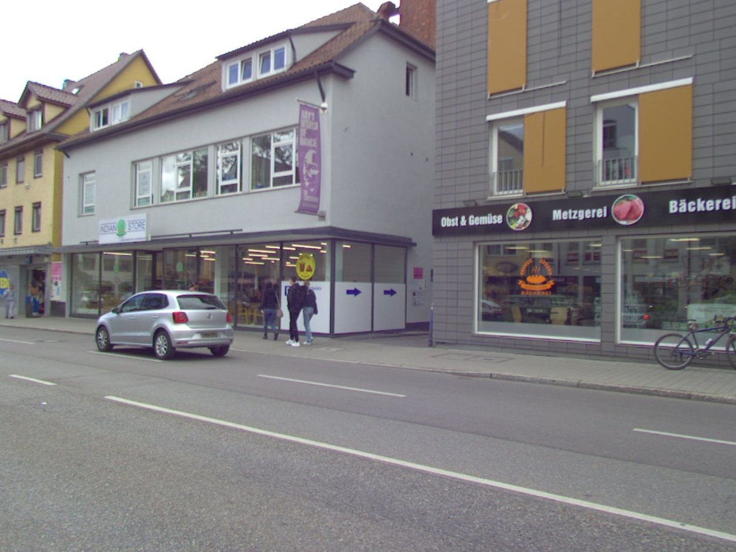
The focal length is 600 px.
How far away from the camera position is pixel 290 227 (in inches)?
747

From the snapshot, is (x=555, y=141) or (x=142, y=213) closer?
(x=555, y=141)

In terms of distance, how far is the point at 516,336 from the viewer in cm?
1413

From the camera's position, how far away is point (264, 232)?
1795cm

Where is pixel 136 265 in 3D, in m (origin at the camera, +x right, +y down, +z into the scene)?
(-9.78, -0.44, 24.89)

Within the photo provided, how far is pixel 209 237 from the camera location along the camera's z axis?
19.6 metres

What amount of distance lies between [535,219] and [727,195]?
12.1ft

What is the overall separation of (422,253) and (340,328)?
207 inches

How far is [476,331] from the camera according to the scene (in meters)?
14.9

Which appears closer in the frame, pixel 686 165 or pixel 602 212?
pixel 686 165

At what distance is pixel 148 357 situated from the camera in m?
12.2

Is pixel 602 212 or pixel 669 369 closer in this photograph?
pixel 669 369

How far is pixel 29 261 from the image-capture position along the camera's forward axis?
98.2 ft

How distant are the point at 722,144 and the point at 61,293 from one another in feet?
88.6

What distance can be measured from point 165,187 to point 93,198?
5205mm

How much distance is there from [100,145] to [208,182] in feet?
26.4

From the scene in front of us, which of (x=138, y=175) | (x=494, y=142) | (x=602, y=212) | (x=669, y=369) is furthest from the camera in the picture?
(x=138, y=175)

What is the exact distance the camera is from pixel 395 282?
2067 cm

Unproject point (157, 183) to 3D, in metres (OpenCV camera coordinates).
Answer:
(-8.43, -3.60, 23.56)

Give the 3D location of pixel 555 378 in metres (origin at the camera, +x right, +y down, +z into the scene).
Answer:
(3.09, 1.65, 10.22)

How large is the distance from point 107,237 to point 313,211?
10.7m

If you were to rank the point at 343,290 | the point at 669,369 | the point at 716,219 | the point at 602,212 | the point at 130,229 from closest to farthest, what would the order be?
the point at 669,369 < the point at 716,219 < the point at 602,212 < the point at 343,290 < the point at 130,229

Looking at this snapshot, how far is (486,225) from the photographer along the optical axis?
14.7 metres
